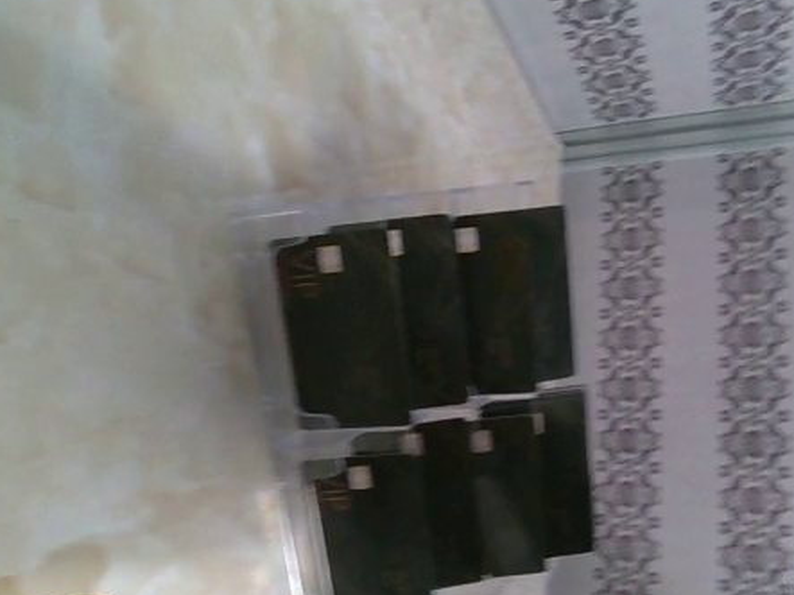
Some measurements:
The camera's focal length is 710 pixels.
Dragging a cursor across the photo from the left edge to the right edge, which would it pass first, the pocketed card @ (336, 276) or the black credit card @ (504, 441)?
the pocketed card
If a detector's box for the black credit card @ (504, 441) landed squarely on the pocketed card @ (336, 276), is the box displaced to the left or right of where it belongs?
left
Trimming the image from the top edge downward, which of the pocketed card @ (336, 276) or the black credit card @ (504, 441) stays visible longer?
the black credit card
